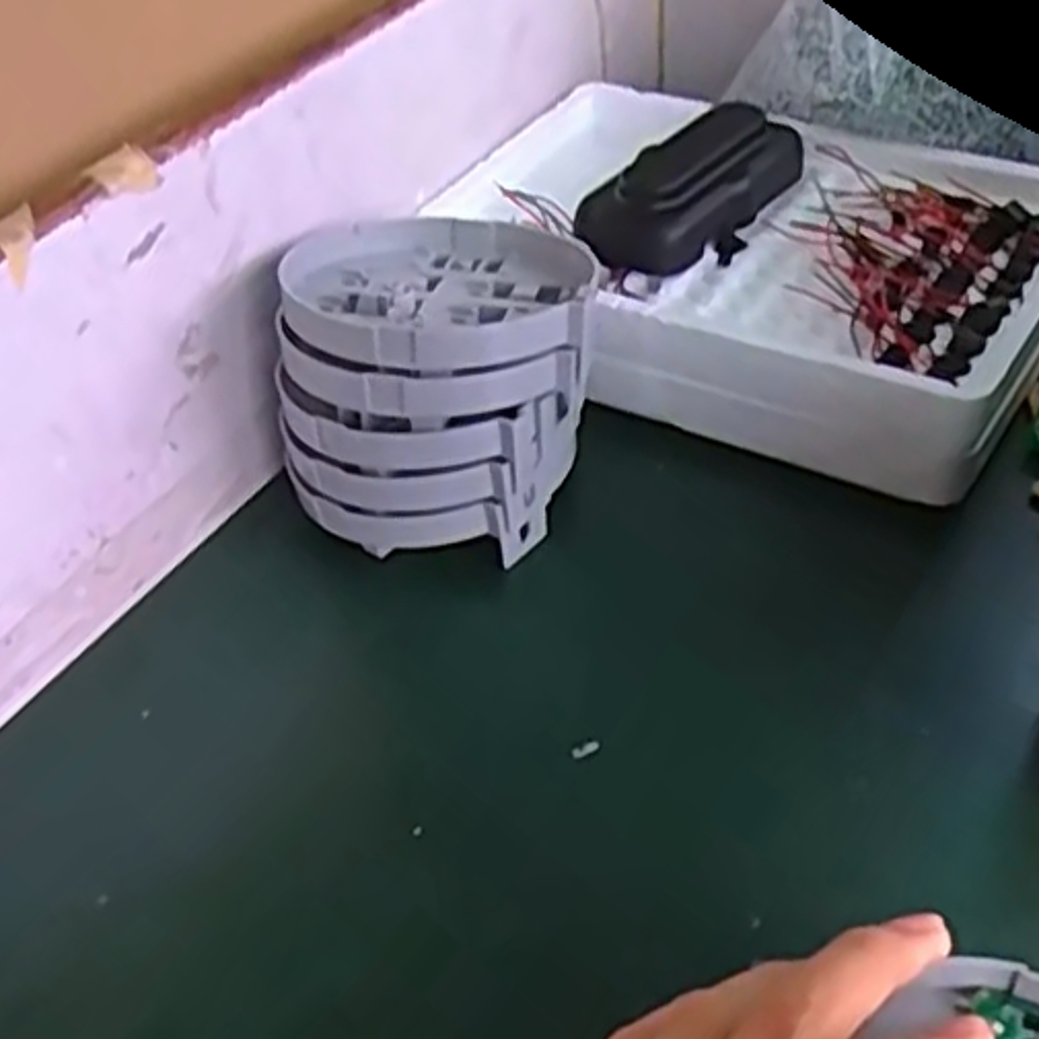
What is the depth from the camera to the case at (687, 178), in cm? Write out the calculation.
Edge pixels: (608, 269), (788, 125)
Physical span across the line of sight: about 9.2 cm
Span in the image = sqrt((788 - 608)^2 + (269 - 125)^2) = 231 px
Focal length: about 1180 px
Distance = focal length * physical span / span in the image = 1180 * 9.2 / 231 = 47.0 cm
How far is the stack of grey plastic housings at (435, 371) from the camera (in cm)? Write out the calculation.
Edge pixels: (428, 217), (428, 549)
Physical span across the line of sight: about 11.9 cm
Span in the image = 549 - 217 = 332 px
Distance = focal length * physical span / span in the image = 1180 * 11.9 / 332 = 42.3 cm
